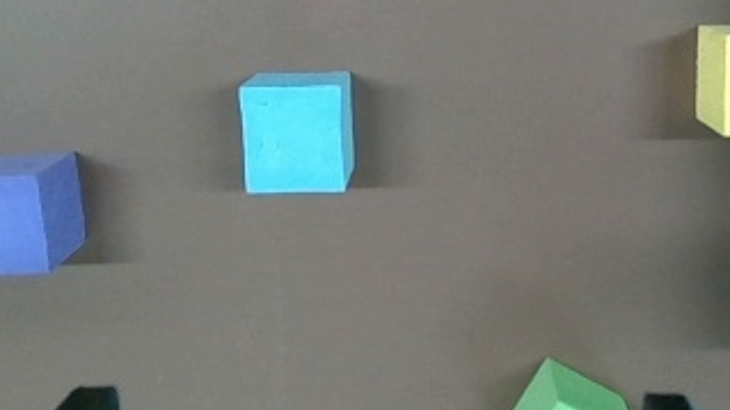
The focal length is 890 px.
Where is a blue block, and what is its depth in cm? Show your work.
Position in the image: (12, 218)
Endpoints: (6, 156), (13, 272)
Apparent span = sqrt((13 - 6)^2 + (272 - 156)^2) = 116 px
Real span: about 7.3 cm
Distance from the camera = focal length * real span / apparent span = 890 * 7.3 / 116 = 56.0 cm
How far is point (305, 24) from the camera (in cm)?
55.8
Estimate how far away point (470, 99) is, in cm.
56.5
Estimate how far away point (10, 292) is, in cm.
58.7
